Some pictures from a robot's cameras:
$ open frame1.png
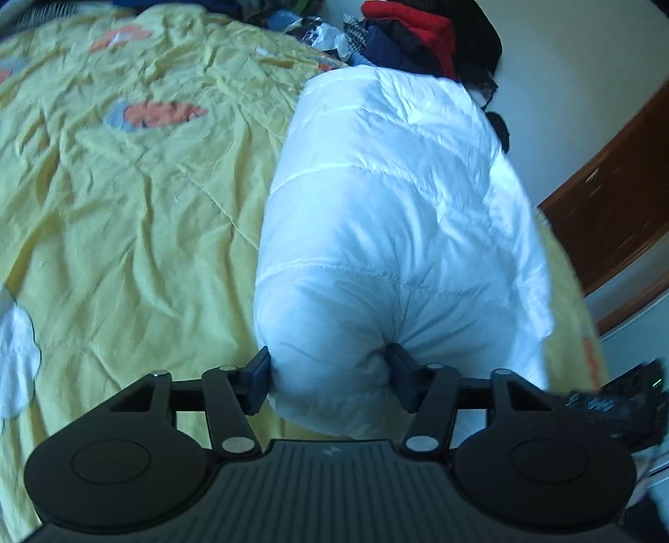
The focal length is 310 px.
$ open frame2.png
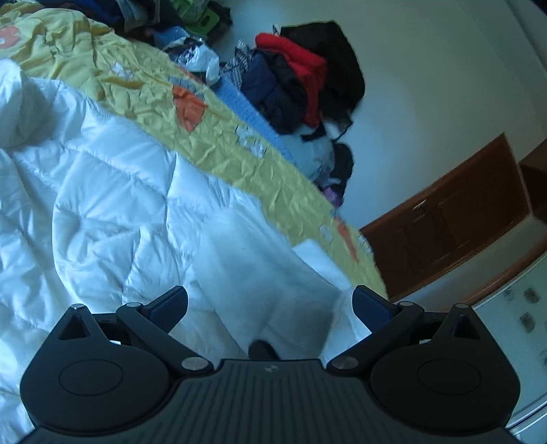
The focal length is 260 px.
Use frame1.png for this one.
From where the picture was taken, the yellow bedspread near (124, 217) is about 6 inches away.
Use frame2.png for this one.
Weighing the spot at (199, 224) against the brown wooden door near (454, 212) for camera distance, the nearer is the spot at (199, 224).
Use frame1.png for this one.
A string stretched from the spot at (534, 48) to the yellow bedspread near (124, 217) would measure 93 inches.
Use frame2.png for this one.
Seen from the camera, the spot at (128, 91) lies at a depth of 12 inches.
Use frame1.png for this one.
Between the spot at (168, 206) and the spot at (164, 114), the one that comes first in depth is the spot at (168, 206).
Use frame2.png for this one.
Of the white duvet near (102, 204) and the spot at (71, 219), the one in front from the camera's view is the spot at (71, 219).
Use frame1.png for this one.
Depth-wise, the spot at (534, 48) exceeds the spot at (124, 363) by 48 inches.
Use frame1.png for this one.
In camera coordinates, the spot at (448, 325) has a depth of 6 inches.
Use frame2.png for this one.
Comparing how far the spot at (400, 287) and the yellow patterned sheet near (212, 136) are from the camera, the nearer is the yellow patterned sheet near (212, 136).
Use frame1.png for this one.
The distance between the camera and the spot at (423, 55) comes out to 48 inches.
